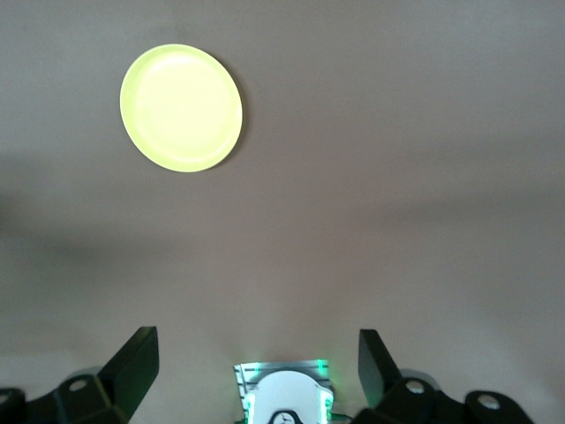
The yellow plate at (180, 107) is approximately 187 mm in width.
